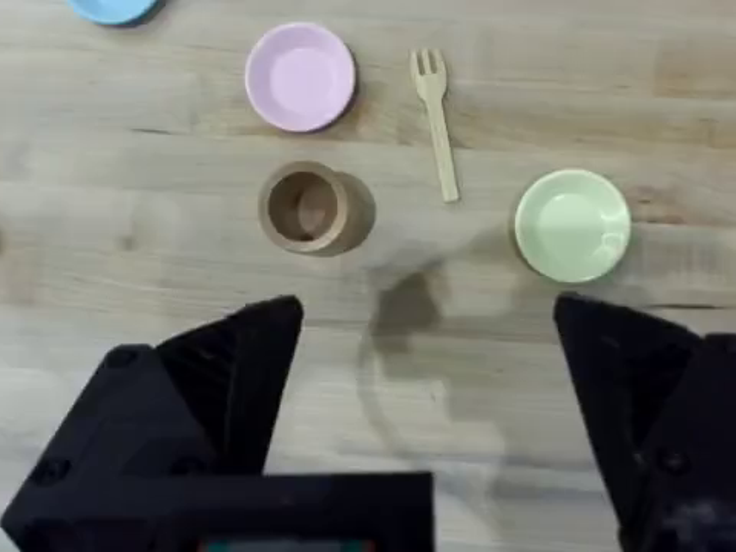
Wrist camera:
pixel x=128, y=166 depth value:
43.3 cm
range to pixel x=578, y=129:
38.8 cm
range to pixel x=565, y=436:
38.7 cm
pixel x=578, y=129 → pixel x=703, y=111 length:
8.9 cm
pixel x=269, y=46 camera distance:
40.8 cm
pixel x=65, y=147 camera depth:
44.0 cm
